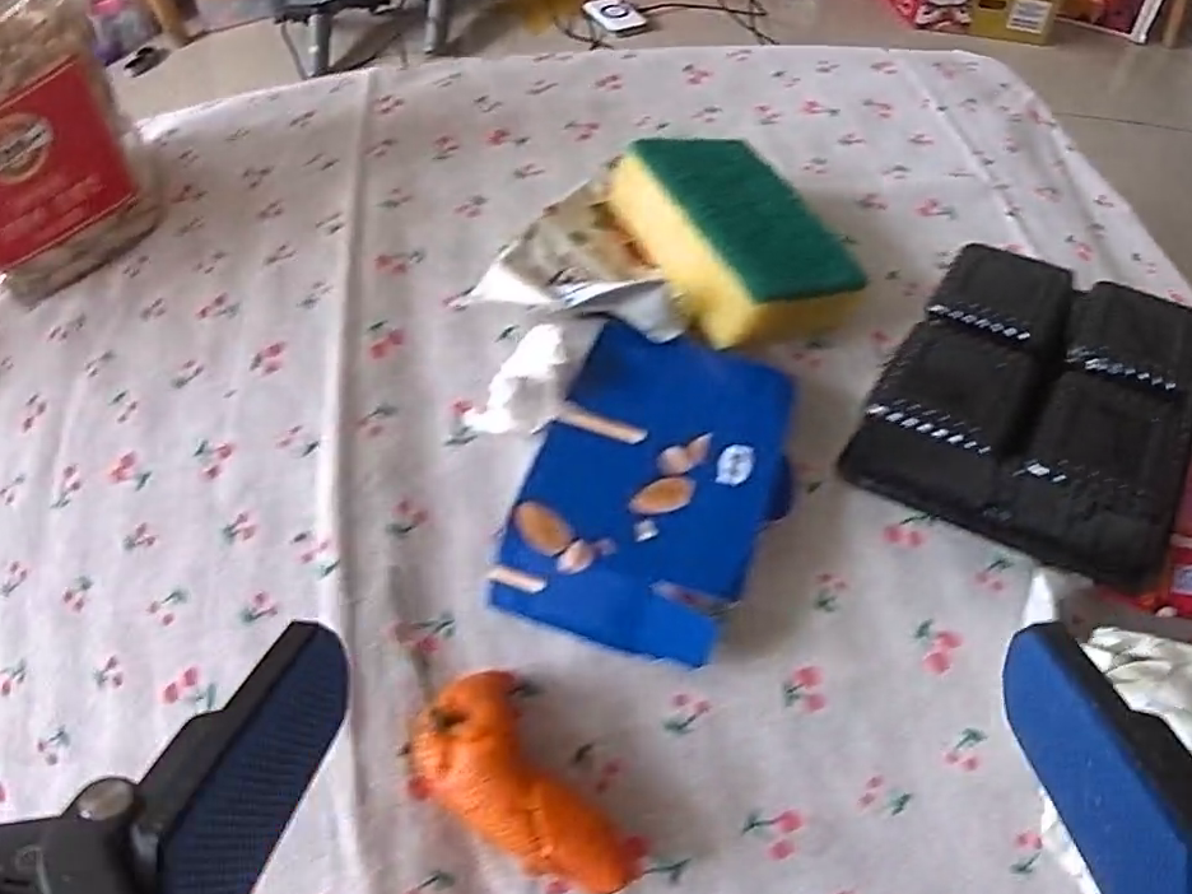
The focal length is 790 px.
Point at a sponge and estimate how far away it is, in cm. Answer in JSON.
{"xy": [752, 261], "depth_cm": 25.4}
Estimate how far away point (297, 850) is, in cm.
16.9
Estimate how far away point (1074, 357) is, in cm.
23.5
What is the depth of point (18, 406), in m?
0.23
